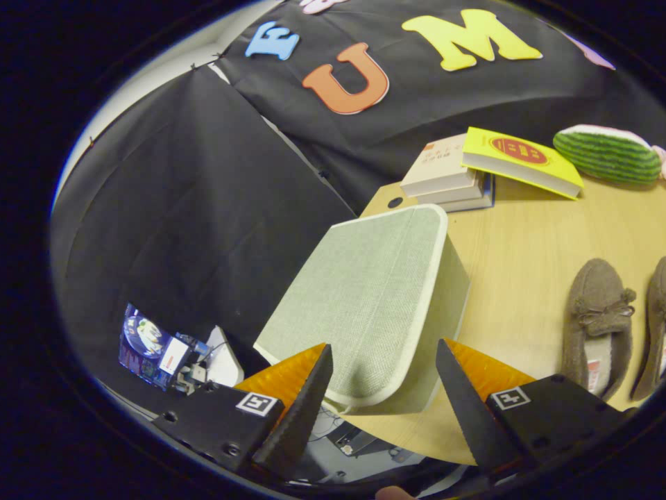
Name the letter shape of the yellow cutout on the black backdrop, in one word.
M

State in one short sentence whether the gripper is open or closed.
The gripper is open.

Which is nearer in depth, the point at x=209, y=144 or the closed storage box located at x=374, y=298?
It looks like the closed storage box located at x=374, y=298 is nearer.

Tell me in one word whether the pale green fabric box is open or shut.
Shut

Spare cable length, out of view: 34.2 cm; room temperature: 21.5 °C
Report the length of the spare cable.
34.2 cm

